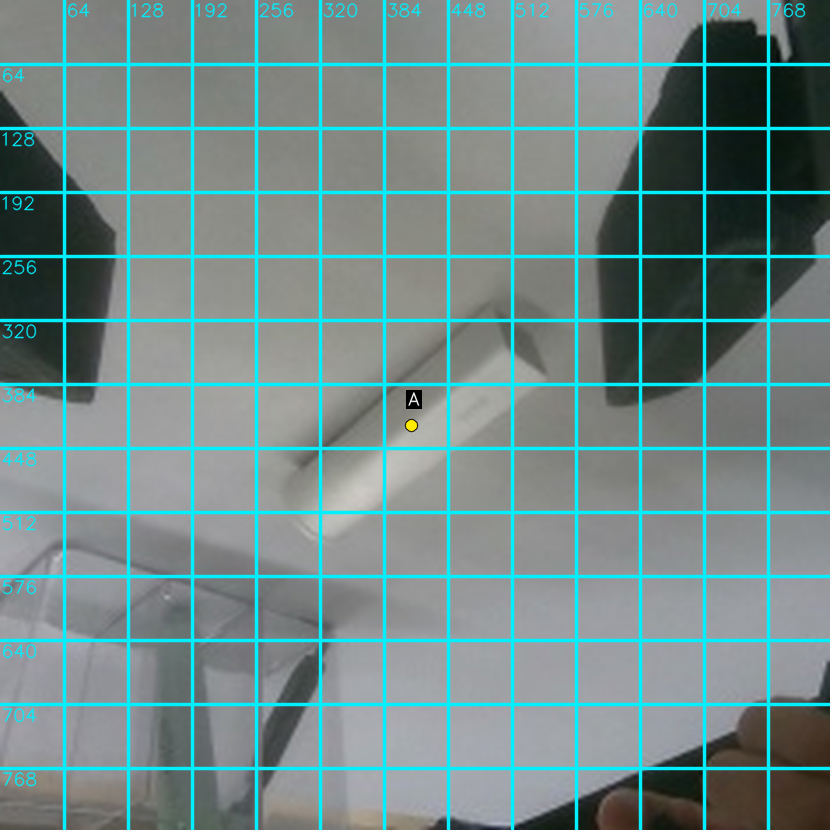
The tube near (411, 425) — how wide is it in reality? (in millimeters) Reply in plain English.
Something like 24 mm.

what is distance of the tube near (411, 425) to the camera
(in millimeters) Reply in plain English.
213 mm, roughly.

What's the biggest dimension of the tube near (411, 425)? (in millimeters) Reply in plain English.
That's around 90 mm.

